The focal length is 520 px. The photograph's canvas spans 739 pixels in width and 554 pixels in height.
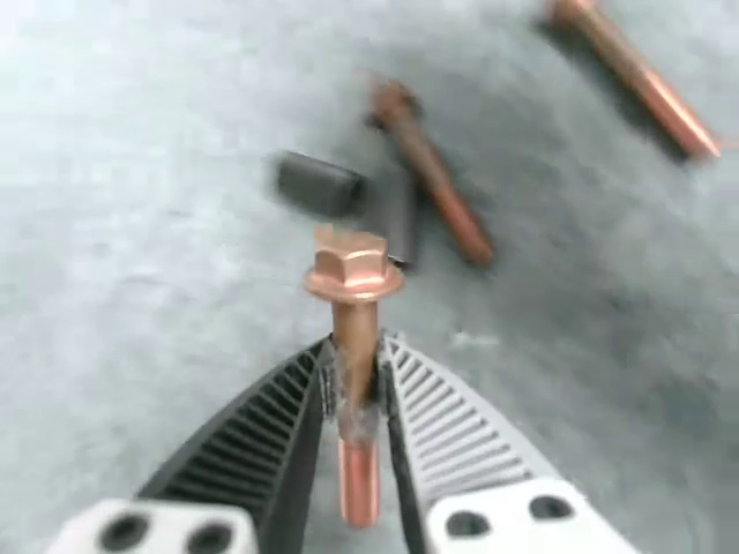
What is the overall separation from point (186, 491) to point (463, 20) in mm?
201

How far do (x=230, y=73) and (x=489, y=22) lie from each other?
124 millimetres

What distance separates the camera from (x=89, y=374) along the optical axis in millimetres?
236

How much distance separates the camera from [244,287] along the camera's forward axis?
0.218 m

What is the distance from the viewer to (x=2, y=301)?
0.896 ft

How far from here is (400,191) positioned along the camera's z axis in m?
0.198

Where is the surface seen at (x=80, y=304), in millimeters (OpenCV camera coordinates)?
(-139, 13, 251)

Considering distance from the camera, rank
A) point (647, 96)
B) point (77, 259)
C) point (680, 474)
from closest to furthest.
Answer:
point (680, 474) → point (647, 96) → point (77, 259)

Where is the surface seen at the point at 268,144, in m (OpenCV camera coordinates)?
(-0.045, -0.059, 0.234)

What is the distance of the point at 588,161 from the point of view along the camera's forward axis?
17.9cm

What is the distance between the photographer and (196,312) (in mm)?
224

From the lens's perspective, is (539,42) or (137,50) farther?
(137,50)

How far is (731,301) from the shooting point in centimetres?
15.3

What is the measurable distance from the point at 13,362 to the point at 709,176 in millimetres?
307

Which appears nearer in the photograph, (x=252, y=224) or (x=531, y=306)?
(x=531, y=306)

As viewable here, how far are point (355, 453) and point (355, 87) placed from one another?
0.159m

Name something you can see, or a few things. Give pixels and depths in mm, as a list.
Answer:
- copper bolt [355, 278]: 106 mm

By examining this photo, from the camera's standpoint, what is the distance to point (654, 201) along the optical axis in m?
0.168
